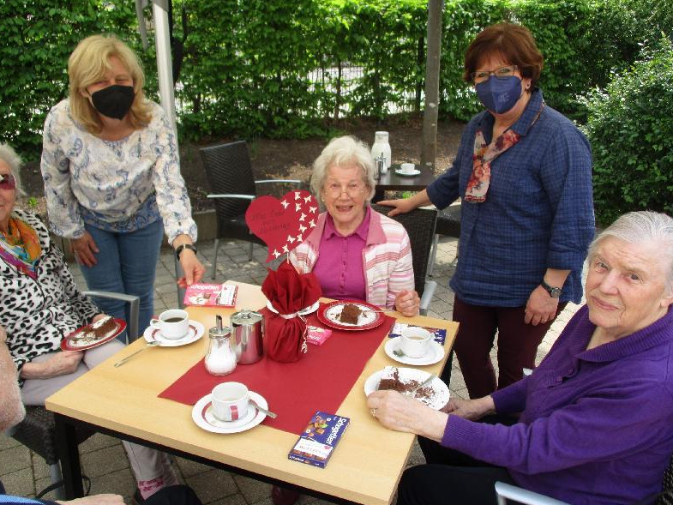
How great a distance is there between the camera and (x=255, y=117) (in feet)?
24.6

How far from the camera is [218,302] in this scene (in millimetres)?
2484

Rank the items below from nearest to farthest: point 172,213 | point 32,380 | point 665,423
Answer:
1. point 665,423
2. point 32,380
3. point 172,213

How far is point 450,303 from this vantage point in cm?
458

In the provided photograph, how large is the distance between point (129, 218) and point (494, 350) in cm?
250

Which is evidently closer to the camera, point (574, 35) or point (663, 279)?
point (663, 279)

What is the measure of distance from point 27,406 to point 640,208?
617cm

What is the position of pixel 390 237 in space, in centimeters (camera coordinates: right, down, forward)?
(25, -7, 264)

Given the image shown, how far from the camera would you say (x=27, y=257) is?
243cm

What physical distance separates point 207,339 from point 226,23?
5679 millimetres

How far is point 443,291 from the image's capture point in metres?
4.81

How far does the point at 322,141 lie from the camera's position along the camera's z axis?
26.3 ft

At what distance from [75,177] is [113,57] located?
2.03 feet

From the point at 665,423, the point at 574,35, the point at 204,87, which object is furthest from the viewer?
the point at 574,35

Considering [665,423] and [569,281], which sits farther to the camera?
[569,281]

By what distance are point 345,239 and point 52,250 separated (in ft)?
4.40

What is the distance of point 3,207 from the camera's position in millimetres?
2357

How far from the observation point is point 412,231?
9.55 feet

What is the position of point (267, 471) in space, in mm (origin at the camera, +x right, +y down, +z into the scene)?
(-188, 593, 1534)

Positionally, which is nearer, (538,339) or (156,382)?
(156,382)

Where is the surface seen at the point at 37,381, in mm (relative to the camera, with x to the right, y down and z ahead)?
(-1198, 518, 2272)

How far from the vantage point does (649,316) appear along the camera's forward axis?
5.32 feet

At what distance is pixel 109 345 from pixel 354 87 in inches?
259
